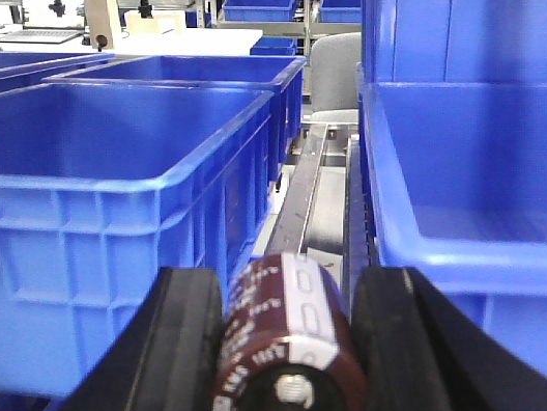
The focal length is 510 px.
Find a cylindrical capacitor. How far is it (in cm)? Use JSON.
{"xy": [290, 374], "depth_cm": 9.2}
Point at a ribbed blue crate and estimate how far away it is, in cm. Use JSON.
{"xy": [92, 186], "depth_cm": 28.7}
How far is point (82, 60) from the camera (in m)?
1.040
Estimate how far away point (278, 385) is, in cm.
9.1
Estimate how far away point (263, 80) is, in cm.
108.8
